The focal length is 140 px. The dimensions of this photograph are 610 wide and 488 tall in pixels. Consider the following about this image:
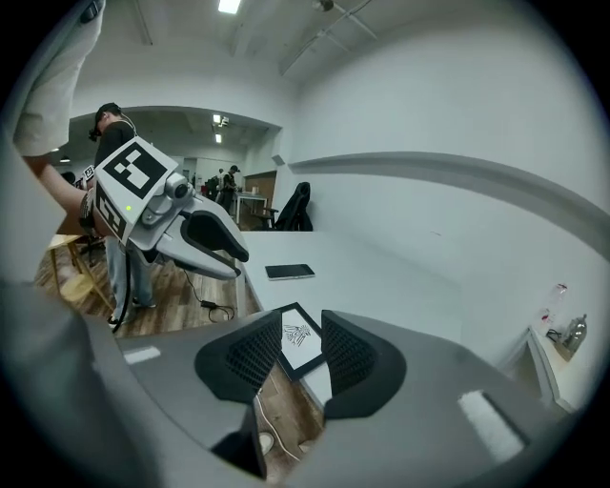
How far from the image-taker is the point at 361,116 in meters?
1.041

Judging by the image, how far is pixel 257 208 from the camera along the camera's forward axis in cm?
437.8

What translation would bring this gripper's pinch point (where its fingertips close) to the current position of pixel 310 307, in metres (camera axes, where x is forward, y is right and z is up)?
(0.245, 0.025, -0.118)

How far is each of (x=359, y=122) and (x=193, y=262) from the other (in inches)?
63.88

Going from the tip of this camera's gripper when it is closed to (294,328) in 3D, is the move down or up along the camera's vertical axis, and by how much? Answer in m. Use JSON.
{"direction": "down", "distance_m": 0.133}

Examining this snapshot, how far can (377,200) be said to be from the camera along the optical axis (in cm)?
115.7

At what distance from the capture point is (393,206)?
1.038 metres

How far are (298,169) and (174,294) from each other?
2.420 m

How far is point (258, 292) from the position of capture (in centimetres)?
37.1

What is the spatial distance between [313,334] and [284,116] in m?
3.042

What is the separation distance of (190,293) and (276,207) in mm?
2081

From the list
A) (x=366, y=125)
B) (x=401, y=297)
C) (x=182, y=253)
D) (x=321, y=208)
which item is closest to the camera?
(x=182, y=253)

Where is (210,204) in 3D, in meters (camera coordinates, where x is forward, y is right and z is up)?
(0.182, -0.134, 0.053)

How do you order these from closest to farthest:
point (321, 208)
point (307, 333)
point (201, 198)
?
1. point (201, 198)
2. point (307, 333)
3. point (321, 208)

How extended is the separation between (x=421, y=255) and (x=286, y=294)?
1.009 meters

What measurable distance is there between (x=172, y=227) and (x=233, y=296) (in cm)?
142.3

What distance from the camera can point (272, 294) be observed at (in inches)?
14.67

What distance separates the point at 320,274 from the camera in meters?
0.525

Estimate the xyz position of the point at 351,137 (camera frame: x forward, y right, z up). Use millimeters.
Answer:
(1182, 467, 1013)

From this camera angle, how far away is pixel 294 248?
2.359 feet

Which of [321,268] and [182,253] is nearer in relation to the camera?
[182,253]

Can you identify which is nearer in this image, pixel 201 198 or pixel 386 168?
pixel 201 198

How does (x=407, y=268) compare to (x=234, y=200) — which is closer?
(x=407, y=268)

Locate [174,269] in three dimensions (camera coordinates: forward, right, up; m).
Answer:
(1.388, -1.568, -0.341)

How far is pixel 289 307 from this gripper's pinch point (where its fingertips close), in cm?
25.5

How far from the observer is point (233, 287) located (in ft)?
4.677

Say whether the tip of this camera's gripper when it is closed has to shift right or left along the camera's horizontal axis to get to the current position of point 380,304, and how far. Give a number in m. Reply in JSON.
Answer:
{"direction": "right", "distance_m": 0.253}
